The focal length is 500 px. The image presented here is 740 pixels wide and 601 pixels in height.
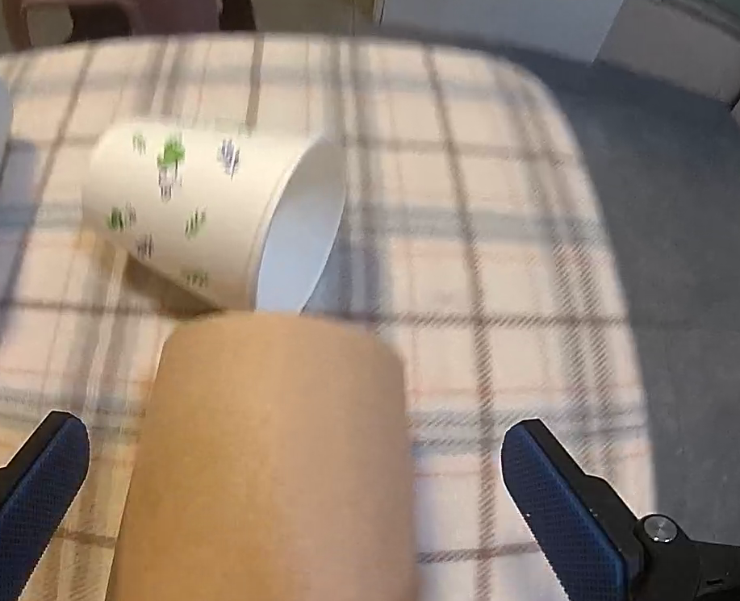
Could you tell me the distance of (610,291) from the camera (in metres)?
0.216

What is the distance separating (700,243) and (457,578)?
3.559ft

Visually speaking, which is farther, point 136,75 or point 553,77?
point 553,77

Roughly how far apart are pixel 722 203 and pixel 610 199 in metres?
0.409

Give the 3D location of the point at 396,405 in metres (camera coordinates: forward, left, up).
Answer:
(0.124, -0.007, -0.026)

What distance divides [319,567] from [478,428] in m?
0.107

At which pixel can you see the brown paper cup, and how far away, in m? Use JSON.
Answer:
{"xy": [265, 508], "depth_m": 0.091}

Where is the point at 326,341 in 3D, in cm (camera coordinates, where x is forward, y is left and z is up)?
(11.5, 1.0, -1.0)

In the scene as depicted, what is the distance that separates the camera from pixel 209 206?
0.451 feet

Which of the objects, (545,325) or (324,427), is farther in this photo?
(545,325)

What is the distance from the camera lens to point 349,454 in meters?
0.104

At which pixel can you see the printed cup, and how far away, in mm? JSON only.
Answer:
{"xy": [207, 211], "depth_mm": 138}

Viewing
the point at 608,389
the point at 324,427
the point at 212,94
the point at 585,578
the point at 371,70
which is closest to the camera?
the point at 585,578

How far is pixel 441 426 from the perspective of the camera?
181 millimetres

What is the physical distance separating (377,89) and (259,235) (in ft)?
0.509

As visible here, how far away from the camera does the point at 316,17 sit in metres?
1.088

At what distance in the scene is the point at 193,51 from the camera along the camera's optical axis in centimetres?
24.8

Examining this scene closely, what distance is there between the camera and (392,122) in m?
0.241

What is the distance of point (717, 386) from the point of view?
0.796 m
